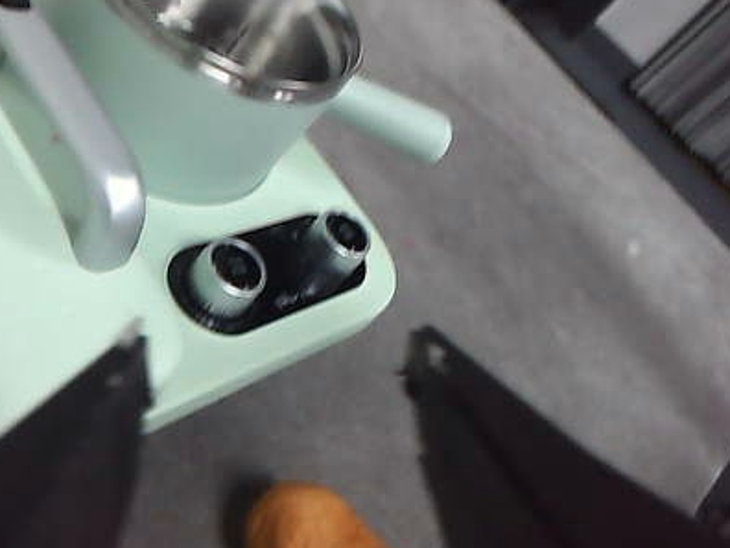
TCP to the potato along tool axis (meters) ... 0.173
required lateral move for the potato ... right
